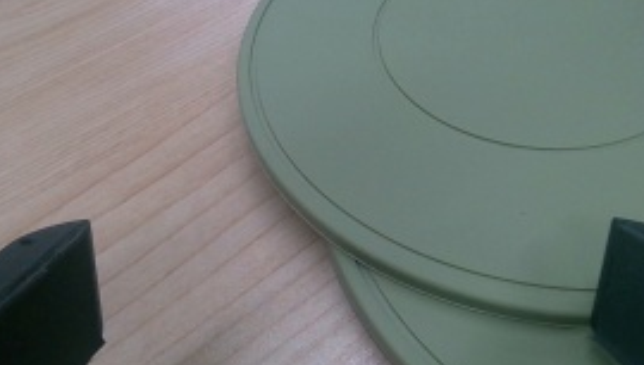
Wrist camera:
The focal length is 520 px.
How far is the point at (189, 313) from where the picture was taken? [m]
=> about 0.119 meters
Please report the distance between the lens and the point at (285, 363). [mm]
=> about 111 millimeters
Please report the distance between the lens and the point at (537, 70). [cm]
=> about 13.9 centimeters
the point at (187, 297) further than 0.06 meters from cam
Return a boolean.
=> true
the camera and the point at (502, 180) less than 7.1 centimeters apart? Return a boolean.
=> false
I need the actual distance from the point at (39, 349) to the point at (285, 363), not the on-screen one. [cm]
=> about 5.6 centimeters
